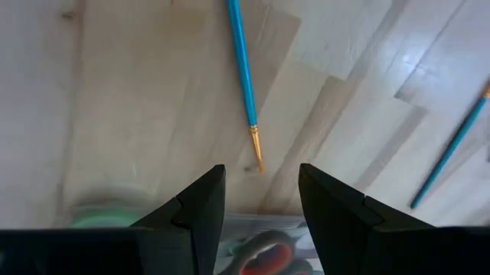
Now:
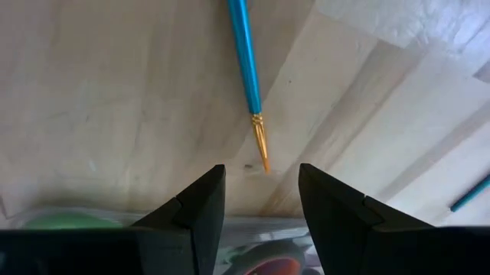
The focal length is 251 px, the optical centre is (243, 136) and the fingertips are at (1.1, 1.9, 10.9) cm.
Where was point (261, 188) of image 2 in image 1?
[258, 188]
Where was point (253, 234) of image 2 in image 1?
[253, 229]
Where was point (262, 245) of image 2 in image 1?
[260, 236]
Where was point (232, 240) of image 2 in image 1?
[234, 233]
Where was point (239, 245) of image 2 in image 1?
[240, 237]
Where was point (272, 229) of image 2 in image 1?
[268, 224]
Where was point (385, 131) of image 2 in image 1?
[343, 140]
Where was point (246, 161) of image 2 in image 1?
[245, 165]
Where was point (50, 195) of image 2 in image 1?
[97, 195]
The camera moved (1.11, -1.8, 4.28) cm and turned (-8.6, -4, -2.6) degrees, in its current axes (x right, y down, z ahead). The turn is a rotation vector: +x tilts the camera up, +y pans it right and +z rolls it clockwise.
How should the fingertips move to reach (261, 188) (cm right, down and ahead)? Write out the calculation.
Same point in image 1: (258, 188)
Lens distortion: small
With the camera's turn undone = (258, 188) rotated by (8.6, 4, 2.6) degrees = (274, 151)
Shift in y = 151 − 188 = -37 px
Pixels from centre = 151 − 136 = 15 px
Depth = (focal length × move down − pixels from centre × move ahead) / shift = (251 × (-1.8) − 15 × 4.28) / (-37) = (-451.8 − 64.2) / (-37) = -516 / (-37) = 13.9 cm
Right of the camera = (x − centre x) × depth / focal length = (261 − 243) × 13.9 / 251 = 1.0 cm
Down from the camera = (y − centre y) × depth / focal length = (188 − 136) × 13.9 / 251 = 2.9 cm
Offset = (right, down, depth) − fingertips = (1.0, 2.9, 13.9) − (1.1, 1.9, 10.9) = (-0.1, 1.0, 3.0) cm
Would the fingertips close on that exact spot? no
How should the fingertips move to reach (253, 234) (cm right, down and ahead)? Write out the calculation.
Same point in image 1: (253, 229)
Lens distortion: small
With the camera's turn undone = (253, 229) rotated by (8.6, 4, 2.6) degrees = (267, 189)
Shift in y = 189 − 234 = -45 px
Pixels from centre = 189 − 136 = 53 px
Depth = (focal length × move down − pixels from centre × move ahead) / shift = (251 × (-1.8) − 53 × 4.28) / (-45) = (-451.8 − 226.84) / (-45) = -678.64 / (-45) = 15.1 cm
Right of the camera = (x − centre x) × depth / focal length = (253 − 243) × 15.1 / 251 = 0.6 cm
Down from the camera = (y − centre y) × depth / focal length = (234 − 136) × 15.1 / 251 = 5.9 cm
Offset = (right, down, depth) − fingertips = (0.6, 5.9, 15.1) − (1.1, 1.9, 10.9) = (-0.5, 4.0, 4.2) cm
Would the fingertips close on that exact spot? no
